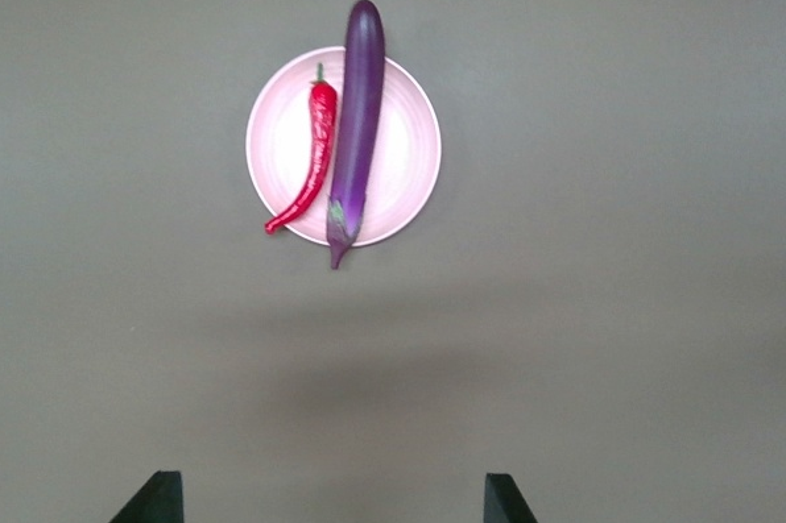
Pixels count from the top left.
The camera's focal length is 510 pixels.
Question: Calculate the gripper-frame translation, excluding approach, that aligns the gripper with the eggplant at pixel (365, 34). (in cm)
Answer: It needs 0.8 cm right and 27.0 cm up.

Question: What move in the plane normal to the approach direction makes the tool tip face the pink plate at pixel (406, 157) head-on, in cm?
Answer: Move 5.0 cm right and 17.0 cm up.

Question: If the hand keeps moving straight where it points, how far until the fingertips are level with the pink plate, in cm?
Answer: Around 38.7 cm forward.

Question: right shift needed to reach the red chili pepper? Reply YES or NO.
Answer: NO

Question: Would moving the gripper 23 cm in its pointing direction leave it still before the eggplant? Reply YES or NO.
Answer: YES

